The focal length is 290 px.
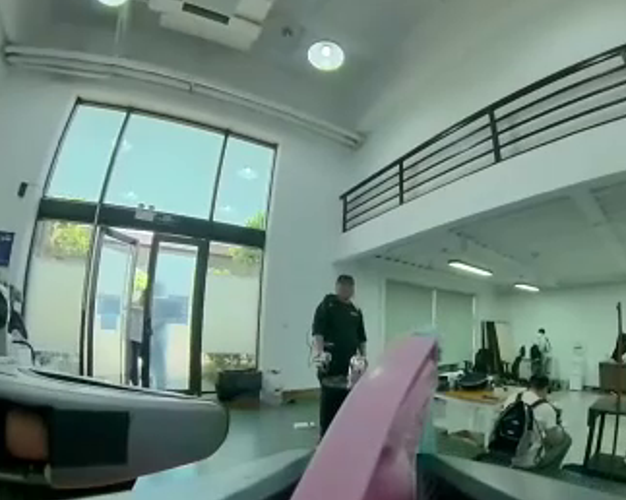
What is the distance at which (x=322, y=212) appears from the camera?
4795mm

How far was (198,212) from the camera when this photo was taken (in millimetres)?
4230

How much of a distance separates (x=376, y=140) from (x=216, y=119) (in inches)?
96.77

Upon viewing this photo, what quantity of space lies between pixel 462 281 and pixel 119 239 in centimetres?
624.0

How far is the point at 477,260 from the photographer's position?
422.8 cm

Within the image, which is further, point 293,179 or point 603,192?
point 293,179

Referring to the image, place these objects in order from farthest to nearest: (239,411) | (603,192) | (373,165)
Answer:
(373,165) → (239,411) → (603,192)

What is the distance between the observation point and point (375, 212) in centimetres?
414.7

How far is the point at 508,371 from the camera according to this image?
16.568 ft

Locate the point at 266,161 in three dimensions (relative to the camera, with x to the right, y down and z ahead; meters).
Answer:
(-0.752, -1.400, 4.783)

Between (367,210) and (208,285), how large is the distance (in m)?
2.485

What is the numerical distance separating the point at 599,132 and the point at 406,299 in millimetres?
4188

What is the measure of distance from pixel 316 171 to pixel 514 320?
5438 millimetres

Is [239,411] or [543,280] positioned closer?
[239,411]

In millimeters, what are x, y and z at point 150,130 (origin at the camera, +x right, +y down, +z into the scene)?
(-2412, -1785, 4206)

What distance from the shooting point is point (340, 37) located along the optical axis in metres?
4.112

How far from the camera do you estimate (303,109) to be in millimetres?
4780

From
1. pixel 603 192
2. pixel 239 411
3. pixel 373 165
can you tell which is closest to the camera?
pixel 603 192

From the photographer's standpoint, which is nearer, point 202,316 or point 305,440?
point 305,440

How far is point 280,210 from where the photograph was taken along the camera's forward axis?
179.43 inches

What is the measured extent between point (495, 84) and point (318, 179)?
9.654ft

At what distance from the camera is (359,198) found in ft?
14.952

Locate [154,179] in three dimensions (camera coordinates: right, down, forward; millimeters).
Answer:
(-2235, -1030, 4096)
